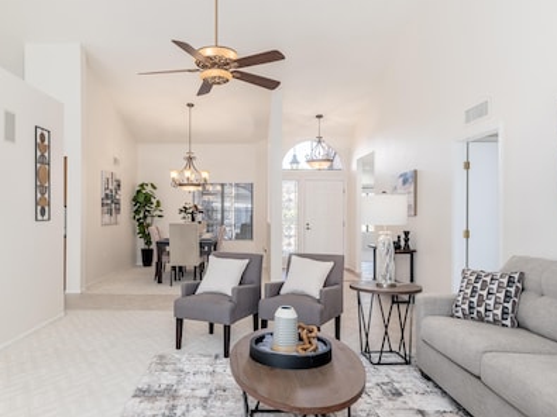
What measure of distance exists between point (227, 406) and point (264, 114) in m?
6.85

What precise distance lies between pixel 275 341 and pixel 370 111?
676 centimetres

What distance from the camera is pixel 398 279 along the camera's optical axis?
261 inches

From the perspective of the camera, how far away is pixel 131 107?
28.2ft

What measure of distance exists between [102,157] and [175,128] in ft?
7.15

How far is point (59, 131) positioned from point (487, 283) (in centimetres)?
445

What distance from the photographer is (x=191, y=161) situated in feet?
31.0

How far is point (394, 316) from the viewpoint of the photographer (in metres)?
5.57

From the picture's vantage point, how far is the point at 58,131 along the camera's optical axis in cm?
492

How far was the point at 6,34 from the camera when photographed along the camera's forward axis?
6205 millimetres

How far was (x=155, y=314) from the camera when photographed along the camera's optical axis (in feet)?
17.2

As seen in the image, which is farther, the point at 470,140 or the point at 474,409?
the point at 470,140

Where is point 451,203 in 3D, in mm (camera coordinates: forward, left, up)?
(5147, -1851, 56)

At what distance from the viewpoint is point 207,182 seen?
416 inches

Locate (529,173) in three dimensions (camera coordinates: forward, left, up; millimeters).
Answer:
(3910, -2012, 282)

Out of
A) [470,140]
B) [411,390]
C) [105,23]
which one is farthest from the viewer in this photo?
[105,23]

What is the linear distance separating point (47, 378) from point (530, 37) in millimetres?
4501

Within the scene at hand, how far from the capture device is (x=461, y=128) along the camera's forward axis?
16.2 feet

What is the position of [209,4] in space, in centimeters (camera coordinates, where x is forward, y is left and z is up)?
(584, 90, 264)

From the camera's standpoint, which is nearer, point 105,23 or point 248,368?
point 248,368

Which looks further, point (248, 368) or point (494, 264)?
point (494, 264)

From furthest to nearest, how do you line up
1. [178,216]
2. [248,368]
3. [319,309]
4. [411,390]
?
[178,216], [319,309], [411,390], [248,368]

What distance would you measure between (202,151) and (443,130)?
651 cm
